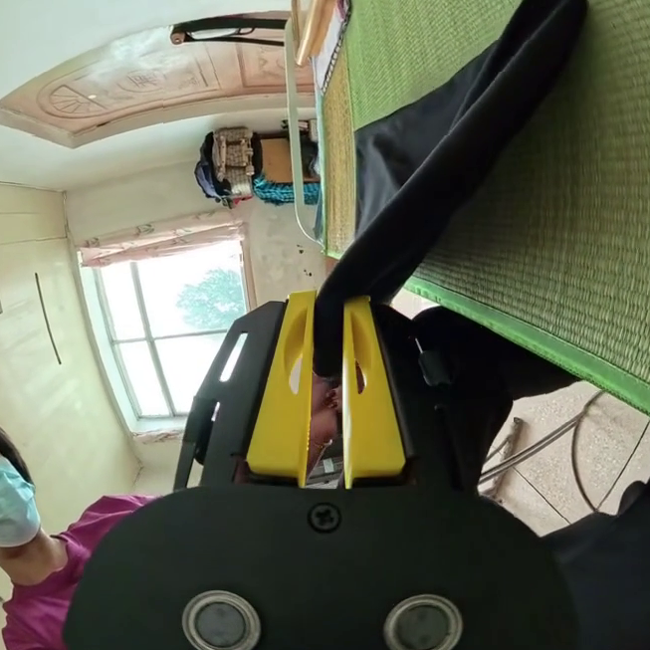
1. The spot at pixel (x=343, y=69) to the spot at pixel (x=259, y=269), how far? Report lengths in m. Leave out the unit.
3.23
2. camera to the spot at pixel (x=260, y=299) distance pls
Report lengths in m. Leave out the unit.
3.75
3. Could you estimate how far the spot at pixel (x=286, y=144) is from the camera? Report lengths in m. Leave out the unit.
2.48
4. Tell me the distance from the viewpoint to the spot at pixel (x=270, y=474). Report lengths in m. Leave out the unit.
0.06
